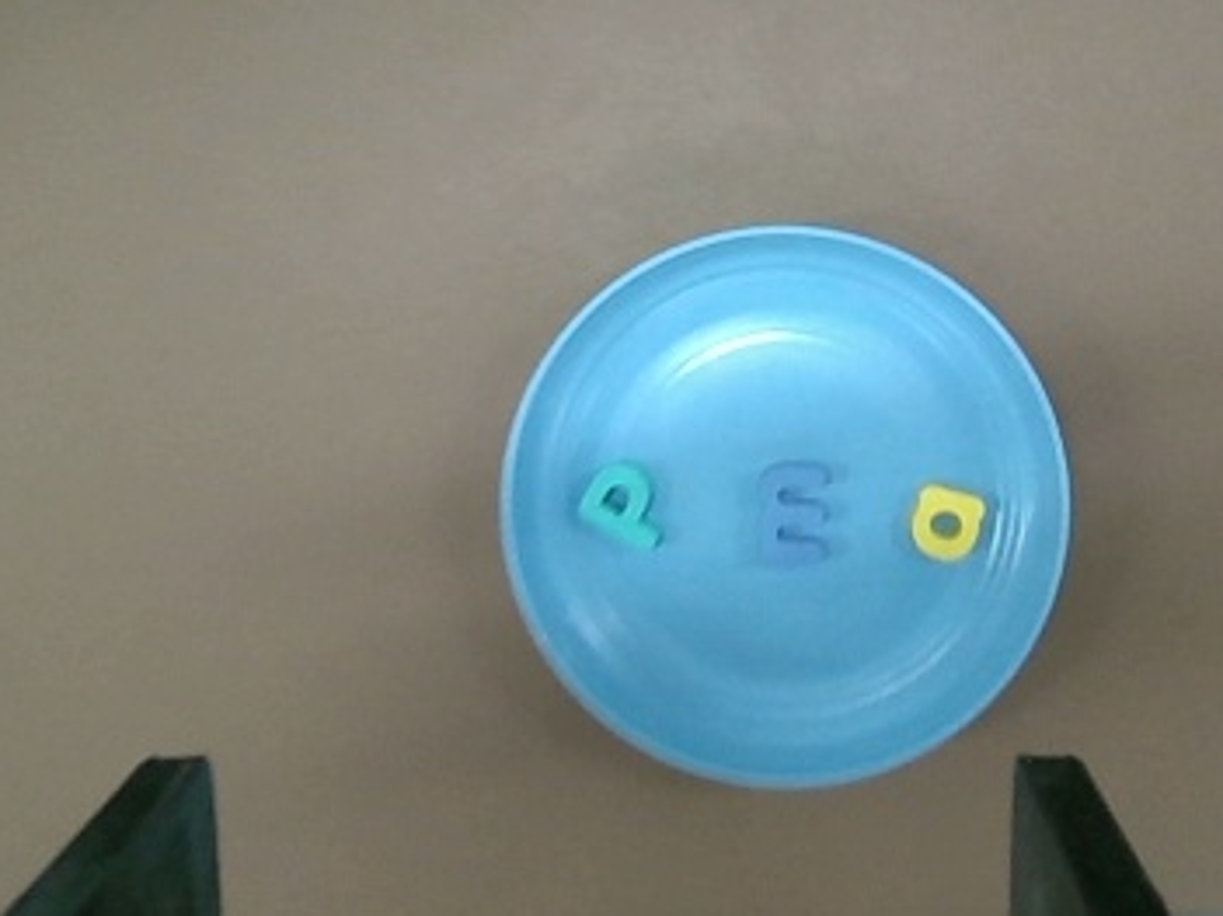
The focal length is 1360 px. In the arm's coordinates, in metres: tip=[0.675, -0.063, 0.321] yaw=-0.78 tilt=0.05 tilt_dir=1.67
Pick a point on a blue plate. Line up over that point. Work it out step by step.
Blue plate: at (789, 496)
Spot straight below the gripper: (714, 400)
Gap right in the picture ≈ 0.027 m
Gap up in the picture ≈ -0.035 m
Picture right, in the arm's axes = (cos(yaw), sin(yaw)) = (cos(-0.78), sin(-0.78)) = (0.711, -0.703)
Picture up, in the arm's axes = (-sin(yaw), cos(yaw)) = (0.703, 0.711)
Move = gap right · picture right + gap up · picture up = 0.027 · (0.711, -0.703) + (-0.035) · (0.703, 0.711) = (-0.005, -0.044) m
New position = tip + move = (0.675, -0.063) + (-0.005, -0.044) = (0.670, -0.107) m
Distance to move = √((-0.005)² + (-0.044)²) = 0.044 m
Lined up already (within 0.02 m)? 0.044 ≥ 0.02, so no
